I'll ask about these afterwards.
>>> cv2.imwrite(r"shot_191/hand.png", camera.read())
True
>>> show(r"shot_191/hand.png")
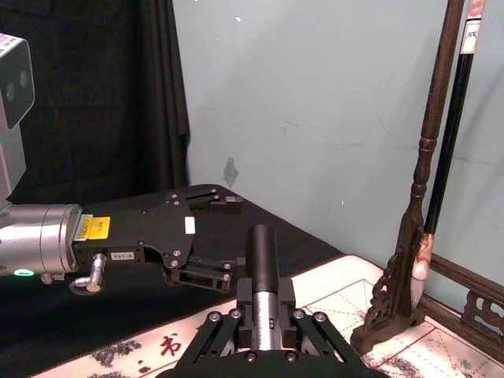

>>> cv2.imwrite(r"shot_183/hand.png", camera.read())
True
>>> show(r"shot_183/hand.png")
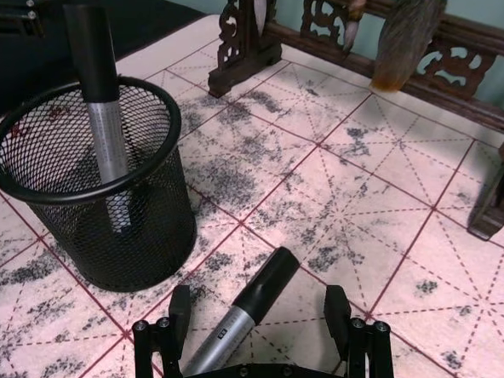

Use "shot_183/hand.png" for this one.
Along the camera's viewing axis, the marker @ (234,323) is 17.8 cm out.
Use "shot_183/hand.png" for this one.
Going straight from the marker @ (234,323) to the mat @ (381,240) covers 11.4 cm.
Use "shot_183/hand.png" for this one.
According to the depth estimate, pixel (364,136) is 29.2 cm from the camera.
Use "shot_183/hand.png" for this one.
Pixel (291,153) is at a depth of 27.8 cm.
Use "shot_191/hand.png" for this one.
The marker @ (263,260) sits 16.6 cm from the camera.
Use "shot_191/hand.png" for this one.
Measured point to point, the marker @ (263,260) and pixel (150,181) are 78.5 cm apart.
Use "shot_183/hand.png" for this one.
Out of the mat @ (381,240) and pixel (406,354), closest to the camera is pixel (406,354).
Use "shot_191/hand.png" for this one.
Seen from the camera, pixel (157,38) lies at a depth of 77.5 cm.
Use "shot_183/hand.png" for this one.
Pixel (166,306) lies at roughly 19.8 cm from the camera.
